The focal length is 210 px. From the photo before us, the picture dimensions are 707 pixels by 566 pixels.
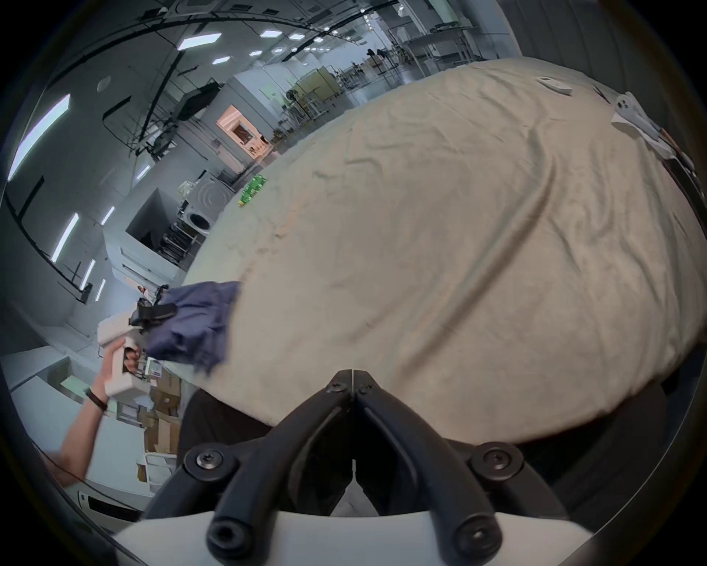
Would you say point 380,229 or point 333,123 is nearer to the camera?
point 380,229

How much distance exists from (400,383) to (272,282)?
0.267m

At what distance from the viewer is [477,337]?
0.143 metres

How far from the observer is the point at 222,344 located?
342mm

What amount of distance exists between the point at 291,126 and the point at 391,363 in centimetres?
690.0

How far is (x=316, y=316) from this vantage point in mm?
246

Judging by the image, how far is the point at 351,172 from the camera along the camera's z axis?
0.387 metres

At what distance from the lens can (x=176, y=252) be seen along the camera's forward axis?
200.78 inches

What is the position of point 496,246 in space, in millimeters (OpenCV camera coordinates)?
(134, -35, 166)

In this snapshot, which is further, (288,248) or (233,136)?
(233,136)

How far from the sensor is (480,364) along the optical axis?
0.132 m

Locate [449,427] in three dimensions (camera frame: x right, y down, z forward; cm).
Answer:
(7.0, 10.7, 12.0)

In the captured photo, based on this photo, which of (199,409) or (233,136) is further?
(233,136)

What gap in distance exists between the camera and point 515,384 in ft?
0.359

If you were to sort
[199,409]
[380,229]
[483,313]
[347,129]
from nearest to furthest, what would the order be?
[483,313] → [380,229] → [199,409] → [347,129]

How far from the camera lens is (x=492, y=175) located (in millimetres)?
203

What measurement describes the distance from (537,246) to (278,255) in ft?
1.279

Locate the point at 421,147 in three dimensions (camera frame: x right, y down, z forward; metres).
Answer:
(0.120, -0.242, 0.310)

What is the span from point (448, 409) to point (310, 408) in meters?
0.114

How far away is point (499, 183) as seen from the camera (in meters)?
0.192

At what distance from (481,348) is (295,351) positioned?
0.198 metres

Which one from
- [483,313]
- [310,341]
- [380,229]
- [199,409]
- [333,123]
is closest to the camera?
[483,313]

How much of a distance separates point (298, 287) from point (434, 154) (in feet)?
0.986
